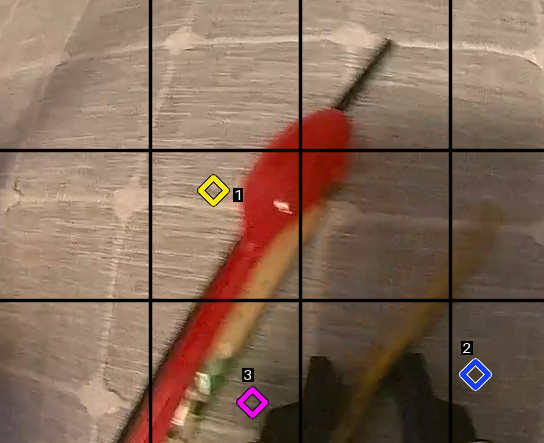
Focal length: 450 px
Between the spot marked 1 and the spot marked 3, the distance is 6.9 centimetres.
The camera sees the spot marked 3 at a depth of 12.5 centimetres.
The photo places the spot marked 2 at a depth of 11.1 centimetres.
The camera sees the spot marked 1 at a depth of 14.9 centimetres.
